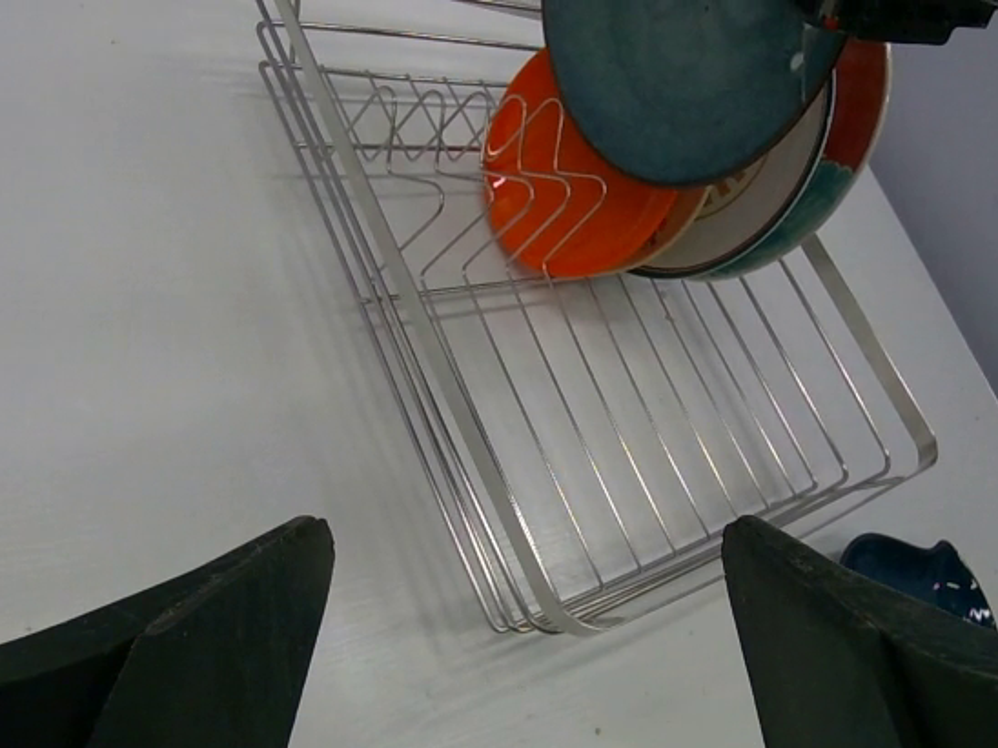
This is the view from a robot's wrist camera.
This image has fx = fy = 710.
Advance the TCP 70 cm along its approach direction: would it remain short of the dark teal speckled plate at (682, 90)? True or false? false
What is the lateral distance, with direction, from the gripper tips to the dark teal speckled plate at (682, 90)? right by 7.3 cm
what is distance of the plain orange plate at (572, 217) to the camera 44.5 cm
Is the plain orange plate at (572, 217) right of the gripper or left of it? right
